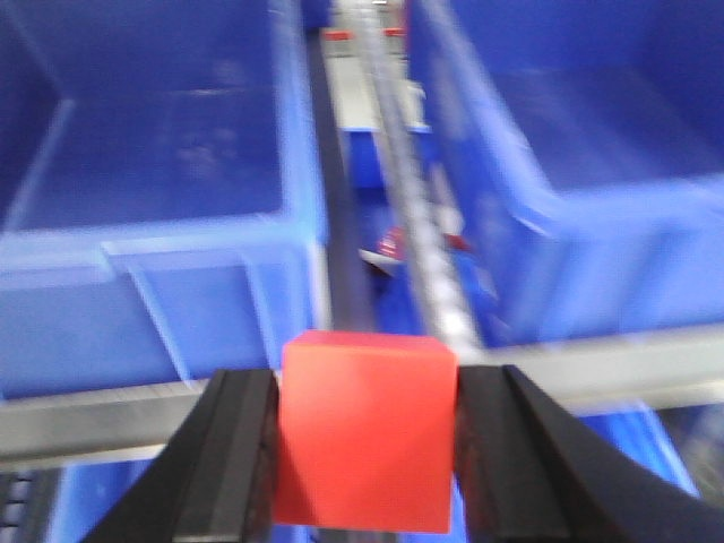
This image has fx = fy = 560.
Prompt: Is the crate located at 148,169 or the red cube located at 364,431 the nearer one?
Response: red cube

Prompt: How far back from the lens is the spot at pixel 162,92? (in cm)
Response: 71.7

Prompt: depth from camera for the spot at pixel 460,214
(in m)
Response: 0.553

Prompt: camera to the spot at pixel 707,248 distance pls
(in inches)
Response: 15.3

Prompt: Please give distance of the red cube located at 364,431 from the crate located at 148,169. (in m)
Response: 0.591

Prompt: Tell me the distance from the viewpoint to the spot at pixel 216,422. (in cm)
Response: 9.6

